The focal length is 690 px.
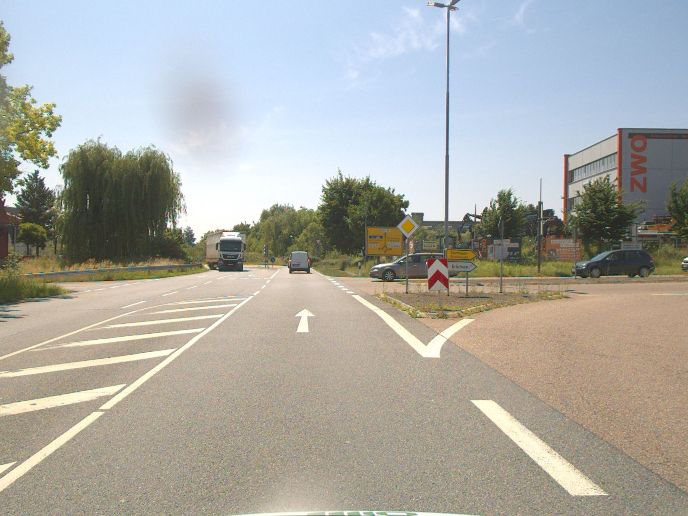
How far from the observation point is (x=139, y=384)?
27.2 feet

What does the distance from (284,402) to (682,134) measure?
259ft

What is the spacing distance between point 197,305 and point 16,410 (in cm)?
1350

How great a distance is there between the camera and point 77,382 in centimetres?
851

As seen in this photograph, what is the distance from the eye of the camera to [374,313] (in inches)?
688

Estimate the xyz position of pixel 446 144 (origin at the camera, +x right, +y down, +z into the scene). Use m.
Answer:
(5.00, -5.33, 34.25)

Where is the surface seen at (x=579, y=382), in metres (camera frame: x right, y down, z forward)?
(2.92, 1.46, 8.69)

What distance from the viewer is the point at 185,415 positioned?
22.1ft

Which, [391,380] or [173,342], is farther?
[173,342]

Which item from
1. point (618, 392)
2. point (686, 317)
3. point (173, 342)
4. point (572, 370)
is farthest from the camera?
point (686, 317)

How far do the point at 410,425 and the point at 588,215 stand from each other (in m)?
50.5

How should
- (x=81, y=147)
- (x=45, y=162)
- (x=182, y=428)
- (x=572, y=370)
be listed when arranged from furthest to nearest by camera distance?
(x=81, y=147)
(x=45, y=162)
(x=572, y=370)
(x=182, y=428)

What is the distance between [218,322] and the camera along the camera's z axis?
16.0 m

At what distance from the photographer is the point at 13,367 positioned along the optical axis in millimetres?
9600

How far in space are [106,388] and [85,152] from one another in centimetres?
7409

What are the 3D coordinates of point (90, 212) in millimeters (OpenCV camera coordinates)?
(-28684, -4893, 77613)

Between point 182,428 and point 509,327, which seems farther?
point 509,327

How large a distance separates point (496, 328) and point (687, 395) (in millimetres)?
6607

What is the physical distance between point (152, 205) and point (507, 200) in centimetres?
4150

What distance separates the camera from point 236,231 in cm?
7352

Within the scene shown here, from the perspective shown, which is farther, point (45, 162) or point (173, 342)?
point (45, 162)

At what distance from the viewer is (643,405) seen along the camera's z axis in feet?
24.4

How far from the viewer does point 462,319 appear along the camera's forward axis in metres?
15.9
